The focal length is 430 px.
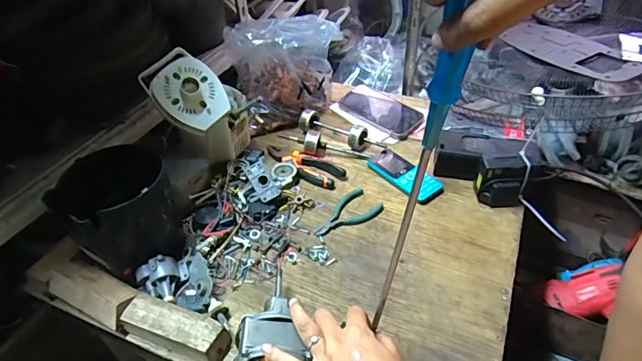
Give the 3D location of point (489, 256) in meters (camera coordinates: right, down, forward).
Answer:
(0.233, 0.105, 0.596)

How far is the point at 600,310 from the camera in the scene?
735 mm

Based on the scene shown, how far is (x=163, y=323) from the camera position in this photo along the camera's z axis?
50.5 centimetres

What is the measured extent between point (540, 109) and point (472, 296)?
0.42 meters

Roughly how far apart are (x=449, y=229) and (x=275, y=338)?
1.049 feet

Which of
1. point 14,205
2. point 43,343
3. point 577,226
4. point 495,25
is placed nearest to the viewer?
point 495,25

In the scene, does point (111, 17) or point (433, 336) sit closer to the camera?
point (433, 336)

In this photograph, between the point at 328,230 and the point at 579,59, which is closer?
the point at 328,230

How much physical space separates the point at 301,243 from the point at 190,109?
26.7 centimetres

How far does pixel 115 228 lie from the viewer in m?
0.51

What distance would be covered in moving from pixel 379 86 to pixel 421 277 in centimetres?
61.3

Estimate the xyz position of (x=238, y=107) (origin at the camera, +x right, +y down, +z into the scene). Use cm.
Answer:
(-14.2, -12.5, 73.8)

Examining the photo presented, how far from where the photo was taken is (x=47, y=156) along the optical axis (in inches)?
26.20

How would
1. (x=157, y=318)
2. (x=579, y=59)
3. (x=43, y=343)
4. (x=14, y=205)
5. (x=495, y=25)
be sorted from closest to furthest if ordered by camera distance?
(x=495, y=25)
(x=157, y=318)
(x=14, y=205)
(x=43, y=343)
(x=579, y=59)

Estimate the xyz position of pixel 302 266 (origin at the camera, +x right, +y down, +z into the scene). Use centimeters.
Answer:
(-2.6, 11.9, 60.0)

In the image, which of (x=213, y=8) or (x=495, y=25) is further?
(x=213, y=8)

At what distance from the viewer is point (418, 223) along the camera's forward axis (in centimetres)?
64.9

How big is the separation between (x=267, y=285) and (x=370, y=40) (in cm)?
75.5

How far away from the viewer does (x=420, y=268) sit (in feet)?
1.93

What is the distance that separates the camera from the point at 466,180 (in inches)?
27.58

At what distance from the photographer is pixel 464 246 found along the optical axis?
612 millimetres

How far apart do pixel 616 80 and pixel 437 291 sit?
50.0 cm

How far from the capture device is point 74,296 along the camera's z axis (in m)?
0.54
